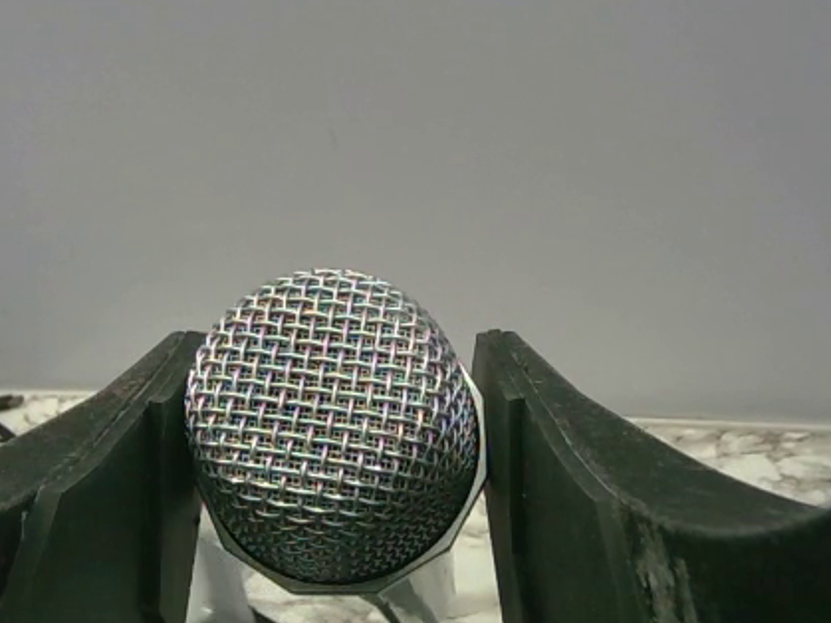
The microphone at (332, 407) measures 4.6 cm across.
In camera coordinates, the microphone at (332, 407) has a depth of 10.8 cm.
